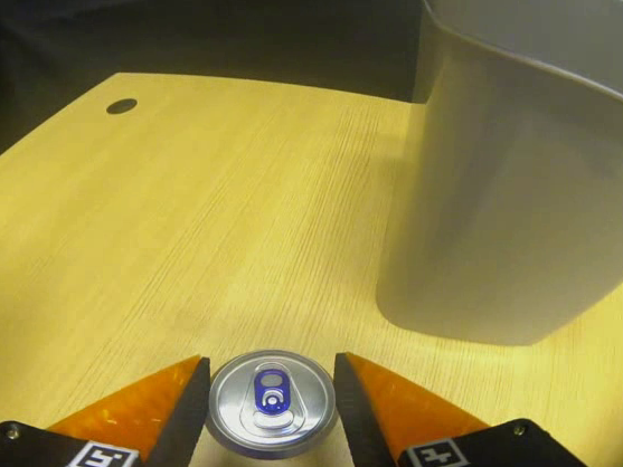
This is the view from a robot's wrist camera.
Tell me how far it is between the surface at column 214, row 226 and the surface at column 493, row 288.
around 0.258 meters
How far back from the lens is the surface at column 331, row 351?
around 0.271 meters
What's the distance between the surface at column 304, row 278 and the surface at column 192, row 273?
around 0.100 meters
Compute the norm of the vector from the surface at column 28, row 380 to the surface at column 175, row 164.
around 0.318 meters
camera to the surface at column 493, row 288 distance pls
around 0.208 meters
Need depth of the surface at column 304, row 278 from the camera.
around 0.315 meters
